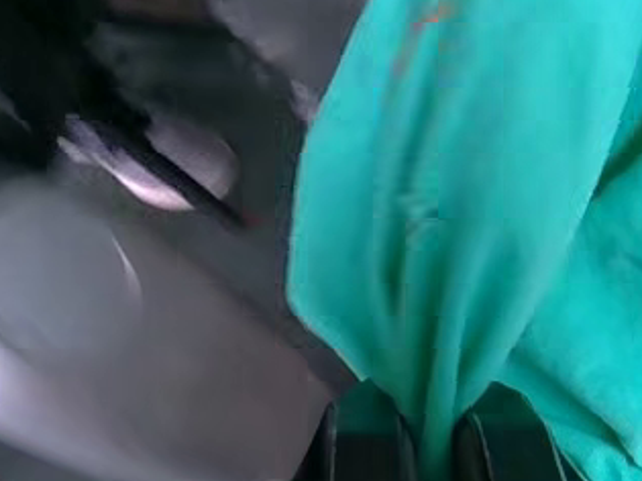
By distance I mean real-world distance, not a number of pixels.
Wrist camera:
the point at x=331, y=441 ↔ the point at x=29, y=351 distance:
23.3 cm
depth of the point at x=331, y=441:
7.4 cm
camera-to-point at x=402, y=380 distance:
8.0 cm
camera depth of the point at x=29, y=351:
28.2 cm
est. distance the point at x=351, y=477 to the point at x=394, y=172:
3.2 cm
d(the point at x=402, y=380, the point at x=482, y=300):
1.1 cm
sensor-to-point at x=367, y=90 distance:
8.7 cm
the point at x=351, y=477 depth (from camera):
7.0 cm
